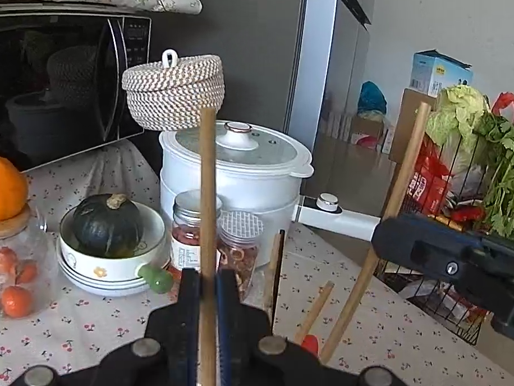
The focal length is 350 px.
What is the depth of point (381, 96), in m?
2.37
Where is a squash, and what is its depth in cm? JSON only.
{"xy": [108, 227], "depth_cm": 43.0}
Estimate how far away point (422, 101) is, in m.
1.06
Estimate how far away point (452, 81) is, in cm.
104.5
